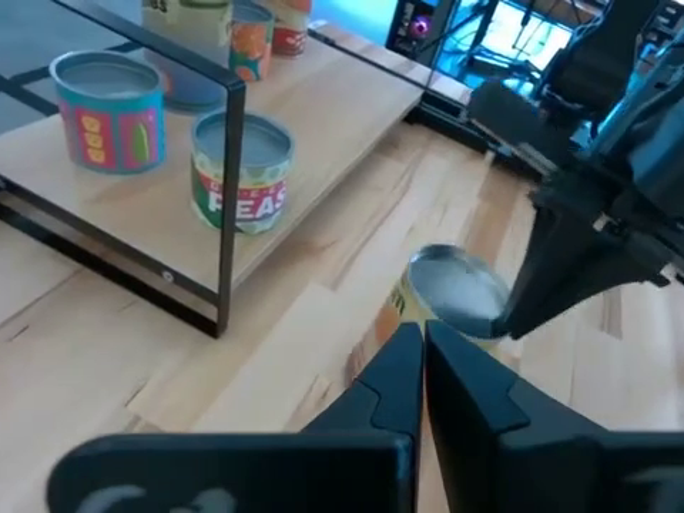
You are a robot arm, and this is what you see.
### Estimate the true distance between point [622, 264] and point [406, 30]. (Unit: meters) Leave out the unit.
2.392

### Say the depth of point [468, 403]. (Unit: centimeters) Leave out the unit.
6.9

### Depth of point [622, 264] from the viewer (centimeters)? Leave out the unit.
21.7

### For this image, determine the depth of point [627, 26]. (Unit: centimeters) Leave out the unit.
44.2

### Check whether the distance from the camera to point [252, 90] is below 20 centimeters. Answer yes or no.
No

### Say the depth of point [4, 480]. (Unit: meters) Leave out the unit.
0.233

